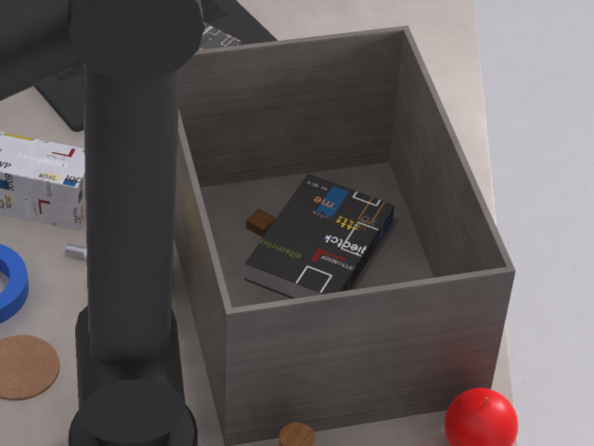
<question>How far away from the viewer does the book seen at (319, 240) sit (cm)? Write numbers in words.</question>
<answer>one hundred eighty-eight centimetres</answer>
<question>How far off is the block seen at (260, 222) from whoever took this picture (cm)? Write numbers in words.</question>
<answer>one hundred ninety-two centimetres</answer>
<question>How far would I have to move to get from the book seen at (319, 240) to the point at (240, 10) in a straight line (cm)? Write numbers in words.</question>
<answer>forty-seven centimetres</answer>
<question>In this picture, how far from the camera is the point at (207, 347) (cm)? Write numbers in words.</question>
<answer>one hundred seventy-three centimetres</answer>
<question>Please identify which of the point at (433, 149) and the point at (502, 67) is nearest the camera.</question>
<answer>the point at (433, 149)</answer>
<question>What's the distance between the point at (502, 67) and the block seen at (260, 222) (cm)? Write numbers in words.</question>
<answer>one hundred fifty-nine centimetres</answer>
